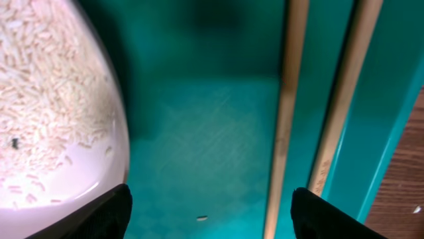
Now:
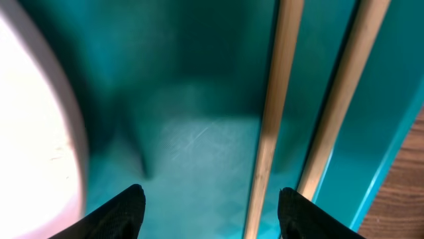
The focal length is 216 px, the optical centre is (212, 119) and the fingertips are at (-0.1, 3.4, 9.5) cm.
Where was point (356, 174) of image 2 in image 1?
[371, 137]
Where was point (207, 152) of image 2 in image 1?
[230, 118]
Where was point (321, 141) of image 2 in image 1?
[338, 101]
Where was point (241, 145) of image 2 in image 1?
[263, 107]
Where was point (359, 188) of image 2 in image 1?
[372, 156]
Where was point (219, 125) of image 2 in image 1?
[240, 88]
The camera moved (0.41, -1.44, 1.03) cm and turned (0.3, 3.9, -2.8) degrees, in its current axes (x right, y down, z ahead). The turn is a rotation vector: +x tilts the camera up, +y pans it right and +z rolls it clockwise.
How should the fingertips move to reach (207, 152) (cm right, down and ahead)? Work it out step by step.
Same point in image 1: (230, 118)
Lens distortion: small
With the camera's turn undone = (230, 118) rotated by (-0.3, -3.9, 2.8) degrees = (215, 120)
Shift in y = 120 - 152 = -32 px
Pixels from centre = 120 - 119 = 1 px
Depth = (focal length * move down - pixels from centre * move ahead) / shift = (216 * (-1.44) - 1 * 1.03) / (-32) = (-311.04 - 1.03) / (-32) = -312.07 / (-32) = 9.8 cm
Right of the camera = (x - centre x) * depth / focal length = (207 - 212) * 9.8 / 216 = -0.2 cm
Down from the camera = (y - centre y) * depth / focal length = (152 - 119) * 9.8 / 216 = 1.5 cm
Offset = (right, down, depth) - fingertips = (-0.2, 1.5, 9.8) - (-0.1, 3.4, 9.5) = (-0.1, -1.9, 0.3) cm
If I closed now, would that point be between the fingertips? maybe
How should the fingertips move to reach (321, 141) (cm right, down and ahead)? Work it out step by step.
Same point in image 1: (338, 101)
Lens distortion: small
With the camera's turn undone = (338, 101) rotated by (-0.3, -3.9, 2.8) degrees = (320, 108)
Shift in y = 108 - 141 = -33 px
Pixels from centre = 108 - 119 = -11 px
Depth = (focal length * move down - pixels from centre * move ahead) / shift = (216 * (-1.44) - (-11) * 1.03) / (-33) = (-311.04 - (-11.33)) / (-33) = -299.71 / (-33) = 9.1 cm
Right of the camera = (x - centre x) * depth / focal length = (321 - 212) * 9.1 / 216 = 4.6 cm
Down from the camera = (y - centre y) * depth / focal length = (141 - 119) * 9.1 / 216 = 0.9 cm
Offset = (right, down, depth) - fingertips = (4.6, 0.9, 9.1) - (-0.1, 3.4, 9.5) = (4.7, -2.5, -0.4) cm
If I closed now, would that point be between the fingertips? no
